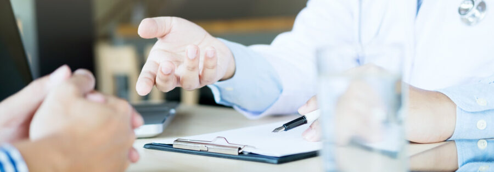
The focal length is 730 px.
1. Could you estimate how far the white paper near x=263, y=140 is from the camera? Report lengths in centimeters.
108.6
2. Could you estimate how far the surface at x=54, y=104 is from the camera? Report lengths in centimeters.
82.4
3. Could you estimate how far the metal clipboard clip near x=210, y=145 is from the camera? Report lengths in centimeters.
103.0
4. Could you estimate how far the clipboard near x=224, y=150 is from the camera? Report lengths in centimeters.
101.3
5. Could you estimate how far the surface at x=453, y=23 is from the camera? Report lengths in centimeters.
141.3
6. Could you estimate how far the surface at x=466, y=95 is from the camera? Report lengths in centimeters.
114.9
